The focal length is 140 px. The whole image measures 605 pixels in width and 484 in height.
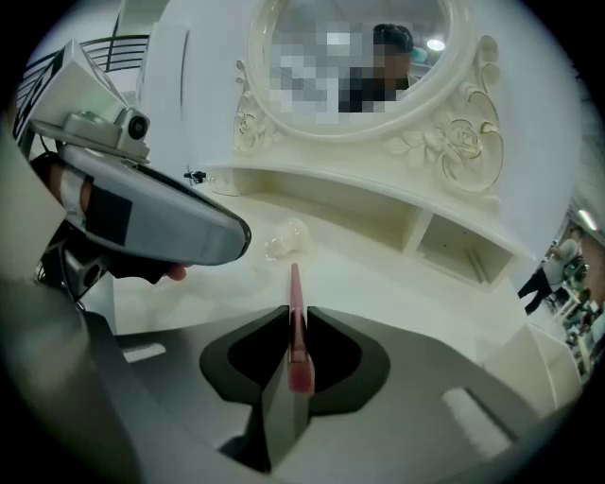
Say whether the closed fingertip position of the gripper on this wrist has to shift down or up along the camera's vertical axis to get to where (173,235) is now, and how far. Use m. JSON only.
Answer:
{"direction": "up", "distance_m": 0.054}

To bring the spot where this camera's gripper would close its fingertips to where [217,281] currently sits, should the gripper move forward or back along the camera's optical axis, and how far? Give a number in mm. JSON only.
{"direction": "forward", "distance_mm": 30}

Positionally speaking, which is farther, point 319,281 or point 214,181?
point 214,181

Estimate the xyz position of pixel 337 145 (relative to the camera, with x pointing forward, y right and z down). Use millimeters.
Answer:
(249, 74, -186)

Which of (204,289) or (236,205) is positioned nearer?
(204,289)

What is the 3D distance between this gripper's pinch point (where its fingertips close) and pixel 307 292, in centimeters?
2.9

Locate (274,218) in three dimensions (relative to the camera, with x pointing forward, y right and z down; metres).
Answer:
(0.253, -0.046, -0.036)

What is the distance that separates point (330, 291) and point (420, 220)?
14.3cm

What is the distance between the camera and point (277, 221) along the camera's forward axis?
24.4cm

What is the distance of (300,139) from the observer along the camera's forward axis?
0.284 m

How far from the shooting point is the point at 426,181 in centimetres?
19.0

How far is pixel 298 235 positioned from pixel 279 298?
72mm

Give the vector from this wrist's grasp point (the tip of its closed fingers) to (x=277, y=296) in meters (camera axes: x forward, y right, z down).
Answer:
(0.022, -0.015, 0.001)

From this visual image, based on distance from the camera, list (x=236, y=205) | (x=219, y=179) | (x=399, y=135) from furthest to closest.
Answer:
(x=219, y=179) > (x=236, y=205) > (x=399, y=135)

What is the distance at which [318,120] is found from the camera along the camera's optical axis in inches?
9.45

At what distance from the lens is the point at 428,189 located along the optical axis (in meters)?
0.191

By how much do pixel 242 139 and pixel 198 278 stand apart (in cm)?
43.4

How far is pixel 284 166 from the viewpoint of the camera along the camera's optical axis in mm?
219

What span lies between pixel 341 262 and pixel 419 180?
206 millimetres

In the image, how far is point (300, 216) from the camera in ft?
0.857

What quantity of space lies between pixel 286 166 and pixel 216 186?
267 mm

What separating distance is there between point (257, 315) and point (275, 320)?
0.048m

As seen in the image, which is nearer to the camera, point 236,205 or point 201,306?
point 201,306

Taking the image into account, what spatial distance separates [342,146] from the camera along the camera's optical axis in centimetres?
24.7

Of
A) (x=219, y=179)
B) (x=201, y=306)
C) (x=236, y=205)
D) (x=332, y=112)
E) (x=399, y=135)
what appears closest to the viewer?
(x=201, y=306)

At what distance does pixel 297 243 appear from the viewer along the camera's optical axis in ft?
0.548

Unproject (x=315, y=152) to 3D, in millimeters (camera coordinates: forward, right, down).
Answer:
(284, 32, -189)
